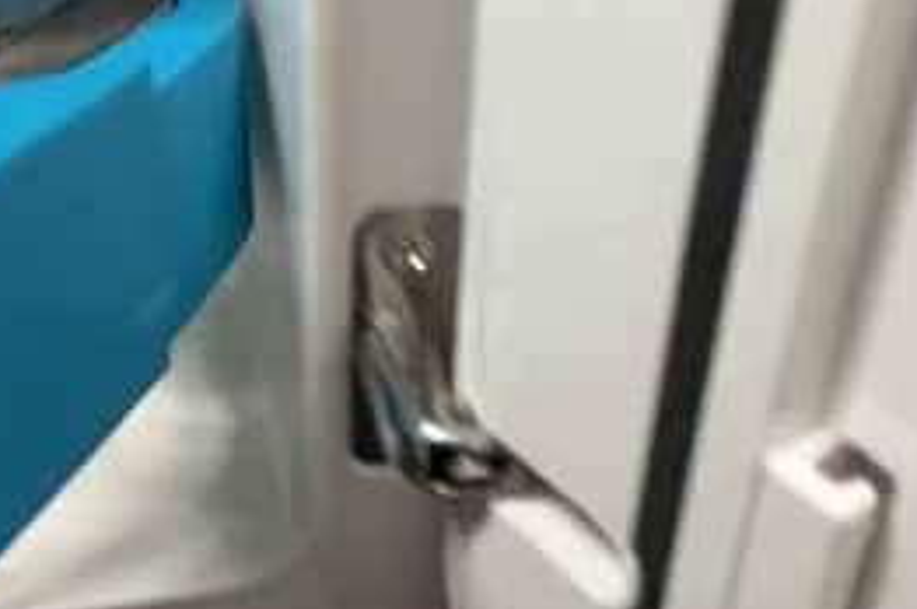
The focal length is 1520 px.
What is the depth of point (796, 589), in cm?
12.0
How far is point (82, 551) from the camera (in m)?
0.183
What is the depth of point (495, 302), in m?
0.144
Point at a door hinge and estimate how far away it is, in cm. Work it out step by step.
Pixel: (425, 432)
Edge pixels: (376, 211), (459, 500)
Apparent span = sqrt((459 - 376)**2 + (500 - 211)**2) = 301 px
Physical span ~ 3.0 cm
Distance = focal length * physical span / apparent span = 1520 * 3.0 / 301 = 15.1 cm
